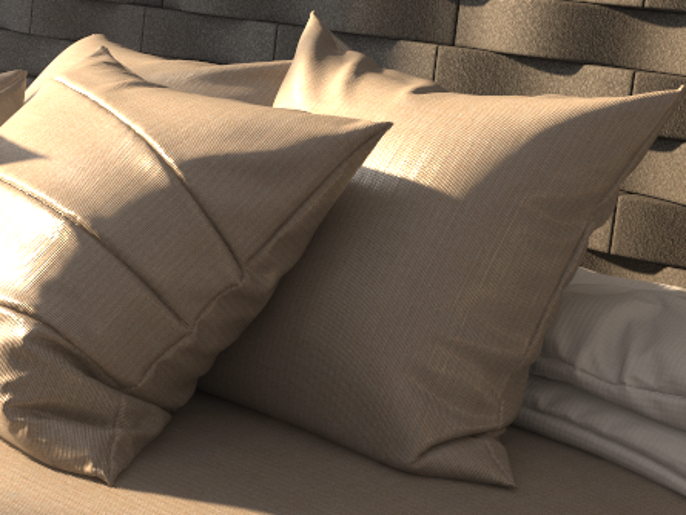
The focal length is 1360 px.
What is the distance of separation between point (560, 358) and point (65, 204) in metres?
0.65

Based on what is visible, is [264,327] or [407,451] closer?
[407,451]

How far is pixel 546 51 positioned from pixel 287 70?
0.47 metres

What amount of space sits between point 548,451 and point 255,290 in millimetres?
427

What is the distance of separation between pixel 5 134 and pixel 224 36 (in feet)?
3.75

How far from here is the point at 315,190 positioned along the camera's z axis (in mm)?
1574

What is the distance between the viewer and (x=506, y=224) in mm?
1602

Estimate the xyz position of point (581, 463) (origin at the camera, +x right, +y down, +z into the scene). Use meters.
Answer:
(0.29, 0.25, 1.67)

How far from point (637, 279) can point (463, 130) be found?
67 centimetres

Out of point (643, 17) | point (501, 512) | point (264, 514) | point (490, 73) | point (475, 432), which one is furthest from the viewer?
point (490, 73)

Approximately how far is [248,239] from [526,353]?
0.36 m

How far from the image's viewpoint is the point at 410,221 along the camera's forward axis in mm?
1608

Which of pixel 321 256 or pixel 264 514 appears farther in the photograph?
pixel 321 256

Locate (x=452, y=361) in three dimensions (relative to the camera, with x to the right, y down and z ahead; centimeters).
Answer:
(13, 12, 157)

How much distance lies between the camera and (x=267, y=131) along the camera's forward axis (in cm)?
156

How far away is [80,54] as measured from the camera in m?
2.22

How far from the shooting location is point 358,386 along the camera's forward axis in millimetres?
1577

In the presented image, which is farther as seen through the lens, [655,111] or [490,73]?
[490,73]

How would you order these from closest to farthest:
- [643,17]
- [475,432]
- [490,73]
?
[475,432]
[643,17]
[490,73]

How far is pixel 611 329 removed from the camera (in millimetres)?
1739

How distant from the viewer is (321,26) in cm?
201

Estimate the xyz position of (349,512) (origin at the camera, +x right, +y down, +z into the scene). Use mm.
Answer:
(7, 261, 1416)

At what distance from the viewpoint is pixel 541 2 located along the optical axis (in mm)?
2233
